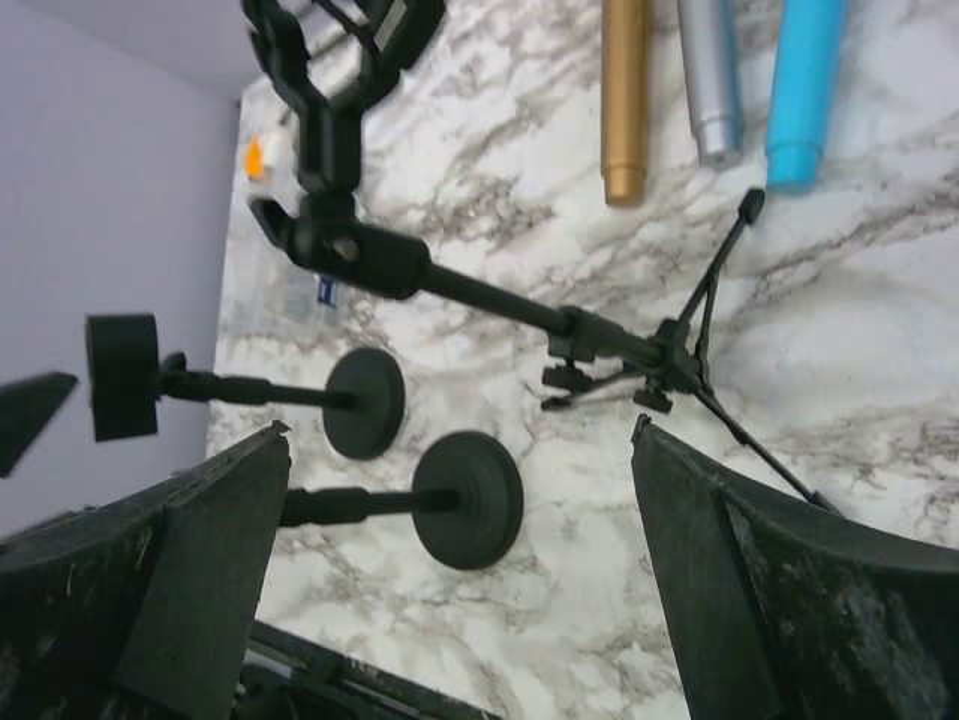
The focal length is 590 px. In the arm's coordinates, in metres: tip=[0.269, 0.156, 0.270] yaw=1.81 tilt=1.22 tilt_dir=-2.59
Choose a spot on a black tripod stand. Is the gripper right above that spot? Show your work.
Black tripod stand: at (387, 263)
Where the gripper would land: (759, 474)
Offset right in the picture ≈ -0.018 m
Offset up in the picture ≈ 0.051 m
Picture right, in the arm's axes = (cos(yaw), sin(yaw)) = (cos(1.81), sin(1.81)) = (-0.237, 0.972)
Picture up, in the arm's axes = (-sin(yaw), cos(yaw)) = (-0.972, -0.237)
Move = offset right * picture right + offset up * picture up = -0.018 * (-0.237, 0.972) + 0.051 * (-0.972, -0.237) = (-0.045, -0.030) m
Target = tip + move = (0.269, 0.156) + (-0.045, -0.030) = (0.224, 0.126) m
Distance to move = sqrt((-0.045)^2 + (-0.030)^2) = 0.054 m
Lined up (within 0.02 m)? 0.054 >= 0.02, so no
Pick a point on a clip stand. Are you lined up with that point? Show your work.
Clip stand: at (361, 401)
Where the gripper would land: (759, 474)
Offset right in the picture ≈ -0.340 m
Offset up in the picture ≈ 0.080 m
Picture right, in the arm's axes = (cos(yaw), sin(yaw)) = (cos(1.81), sin(1.81)) = (-0.237, 0.972)
Picture up, in the arm's axes = (-sin(yaw), cos(yaw)) = (-0.972, -0.237)
Move = offset right * picture right + offset up * picture up = -0.340 * (-0.237, 0.972) + 0.080 * (-0.972, -0.237) = (0.003, -0.349) m
Target = tip + move = (0.269, 0.156) + (0.003, -0.349) = (0.272, -0.193) m
Distance to move = sqrt(0.003^2 + (-0.349)^2) = 0.349 m
Lined up (within 0.02 m)? 0.349 >= 0.02, so no
